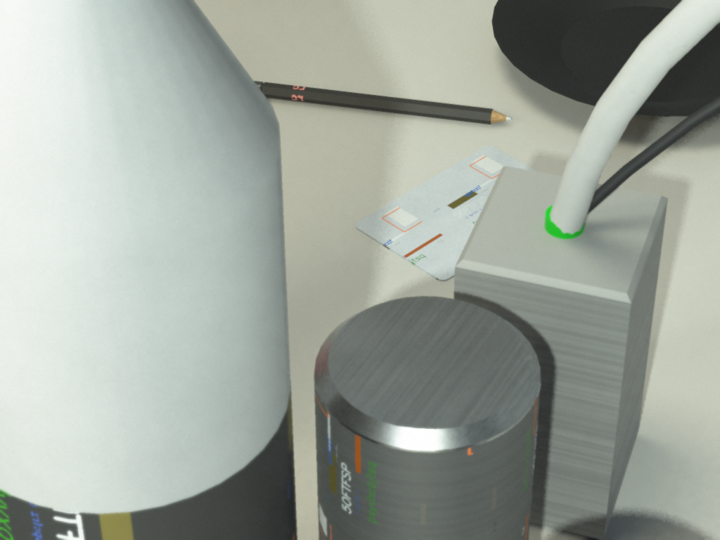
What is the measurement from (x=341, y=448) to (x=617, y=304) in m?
0.106

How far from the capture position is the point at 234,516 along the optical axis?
447mm

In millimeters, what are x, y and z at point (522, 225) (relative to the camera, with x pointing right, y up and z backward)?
(53, 15, -586)

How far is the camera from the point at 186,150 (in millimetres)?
385

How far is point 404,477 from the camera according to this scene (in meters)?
0.505

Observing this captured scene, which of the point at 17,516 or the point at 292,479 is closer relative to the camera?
the point at 17,516

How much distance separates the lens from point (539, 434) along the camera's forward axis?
0.605 meters

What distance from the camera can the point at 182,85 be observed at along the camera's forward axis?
38.4 cm

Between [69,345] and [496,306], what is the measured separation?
0.693 ft

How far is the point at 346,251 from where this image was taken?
2.480ft

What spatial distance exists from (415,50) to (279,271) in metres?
0.467

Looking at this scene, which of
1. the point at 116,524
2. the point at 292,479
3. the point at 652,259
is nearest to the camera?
the point at 116,524

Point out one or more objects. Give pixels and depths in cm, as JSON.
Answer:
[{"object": "pencil", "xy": [381, 103], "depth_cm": 83.3}]

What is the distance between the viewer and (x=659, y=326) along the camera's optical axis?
2.353ft

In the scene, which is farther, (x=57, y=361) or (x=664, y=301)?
(x=664, y=301)

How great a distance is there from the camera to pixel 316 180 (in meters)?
0.796

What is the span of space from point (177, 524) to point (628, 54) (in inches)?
19.43

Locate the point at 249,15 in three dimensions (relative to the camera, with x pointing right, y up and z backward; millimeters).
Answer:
(-56, 129, -906)
